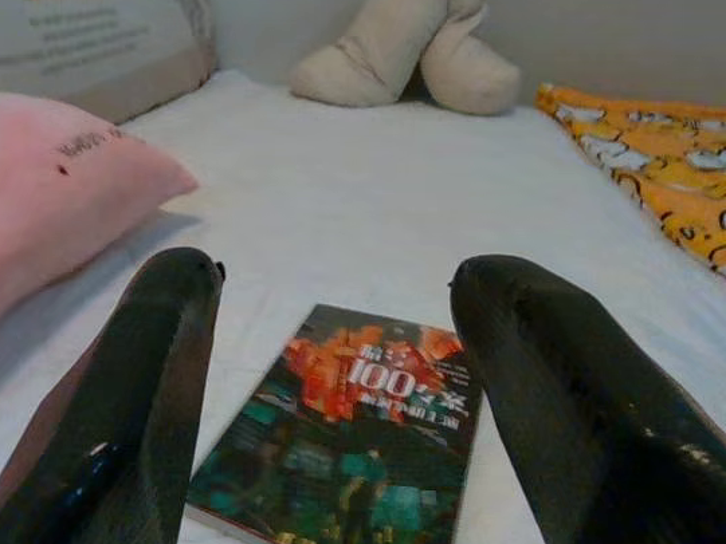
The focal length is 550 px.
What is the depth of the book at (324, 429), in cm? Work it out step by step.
Actual span ≈ 14.0 cm
Opposite edges: (240, 412), (467, 460)
Apparent span = √((467 - 240)² + (460 - 412)²) = 232 px
Distance = focal length × actual span / apparent span = 550 × 14.0 / 232 = 33.2 cm
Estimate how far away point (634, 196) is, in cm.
72.6
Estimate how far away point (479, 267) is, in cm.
9.6
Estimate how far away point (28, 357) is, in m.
0.39
